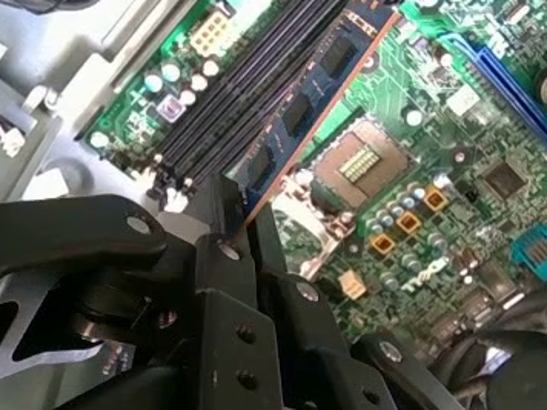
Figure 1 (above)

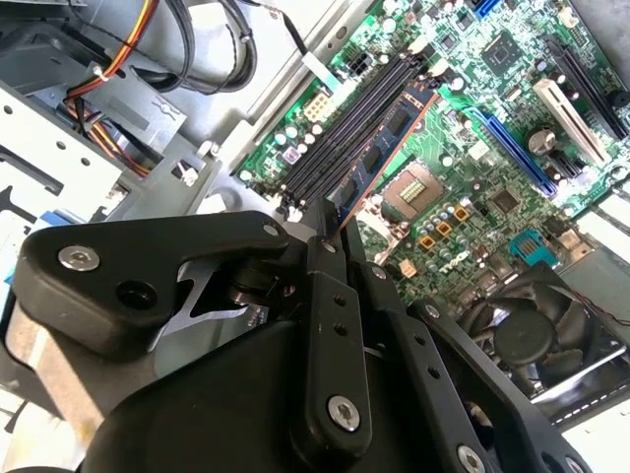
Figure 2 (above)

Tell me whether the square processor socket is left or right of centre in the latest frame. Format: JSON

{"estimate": "right"}

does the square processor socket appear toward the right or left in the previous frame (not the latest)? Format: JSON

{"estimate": "right"}

